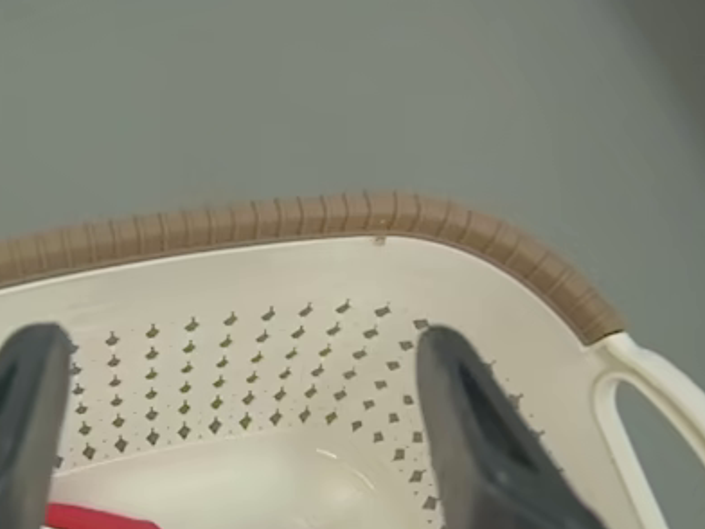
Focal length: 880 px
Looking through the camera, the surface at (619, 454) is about 24.7 cm away.
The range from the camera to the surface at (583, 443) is 25.4 cm.
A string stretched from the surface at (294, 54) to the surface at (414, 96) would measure 6.5 cm.
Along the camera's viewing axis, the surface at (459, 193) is 43.9 cm out.
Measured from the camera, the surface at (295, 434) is 33.5 cm away.
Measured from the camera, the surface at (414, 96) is 45.9 cm away.
